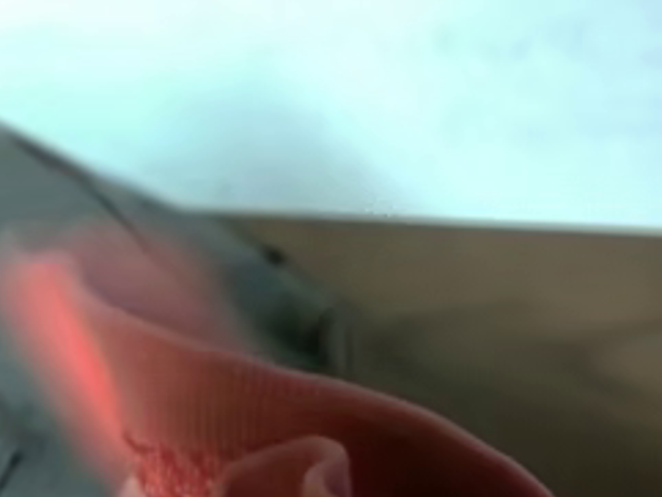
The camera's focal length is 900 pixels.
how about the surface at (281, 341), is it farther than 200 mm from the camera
Yes.
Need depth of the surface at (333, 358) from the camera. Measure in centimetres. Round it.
43 cm.
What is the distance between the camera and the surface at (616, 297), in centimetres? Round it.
56 cm.
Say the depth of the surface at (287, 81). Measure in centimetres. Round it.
52 cm.
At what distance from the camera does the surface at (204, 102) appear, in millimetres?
539 mm.
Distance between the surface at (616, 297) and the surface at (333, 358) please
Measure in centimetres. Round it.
22 cm.
